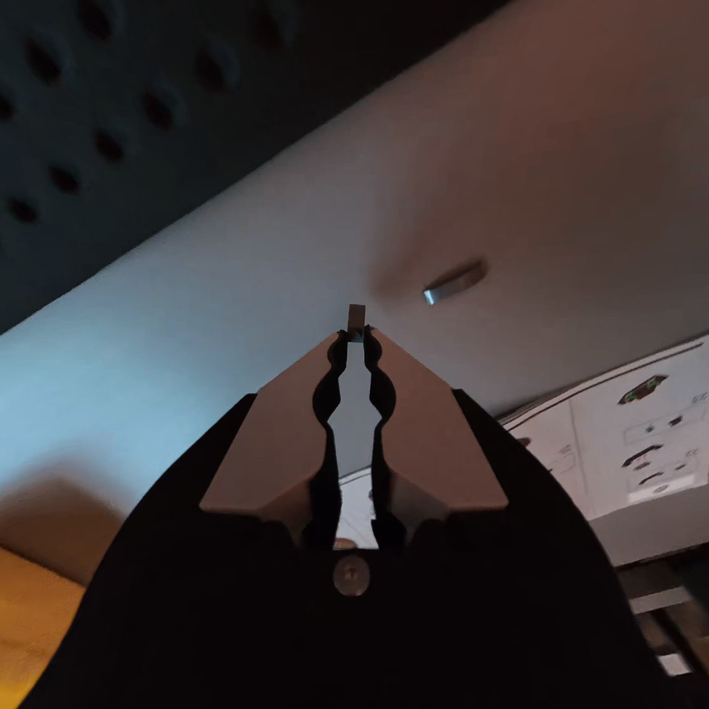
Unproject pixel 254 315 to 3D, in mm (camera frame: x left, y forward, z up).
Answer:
(53, 165, 20)

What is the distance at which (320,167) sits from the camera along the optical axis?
0.132m

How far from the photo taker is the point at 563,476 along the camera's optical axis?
0.811 feet

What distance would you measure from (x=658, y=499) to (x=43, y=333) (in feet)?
1.561

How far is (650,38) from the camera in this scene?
0.380ft

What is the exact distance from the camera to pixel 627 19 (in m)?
0.113

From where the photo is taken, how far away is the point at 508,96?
0.403 ft

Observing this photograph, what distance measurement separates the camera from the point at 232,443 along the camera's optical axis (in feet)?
0.257

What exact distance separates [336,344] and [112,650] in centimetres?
9.4

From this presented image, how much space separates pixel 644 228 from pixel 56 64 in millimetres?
241

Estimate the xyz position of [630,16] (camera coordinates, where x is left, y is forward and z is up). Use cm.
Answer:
(-9.9, 11.2, 12.2)

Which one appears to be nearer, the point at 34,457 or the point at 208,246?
the point at 208,246

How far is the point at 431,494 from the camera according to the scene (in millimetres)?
65

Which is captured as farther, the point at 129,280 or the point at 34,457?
the point at 34,457

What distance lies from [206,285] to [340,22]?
11.3cm

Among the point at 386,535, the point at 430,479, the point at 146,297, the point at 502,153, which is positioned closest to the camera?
the point at 430,479

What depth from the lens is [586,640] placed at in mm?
43

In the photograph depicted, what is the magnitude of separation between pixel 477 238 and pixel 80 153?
159 millimetres

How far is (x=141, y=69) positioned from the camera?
0.319 feet

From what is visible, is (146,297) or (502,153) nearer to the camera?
(502,153)

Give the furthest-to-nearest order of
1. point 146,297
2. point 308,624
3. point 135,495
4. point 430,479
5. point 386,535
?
1. point 386,535
2. point 135,495
3. point 146,297
4. point 430,479
5. point 308,624

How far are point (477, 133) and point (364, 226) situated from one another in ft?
0.190

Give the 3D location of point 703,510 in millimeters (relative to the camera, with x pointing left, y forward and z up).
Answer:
(-337, 296, -151)
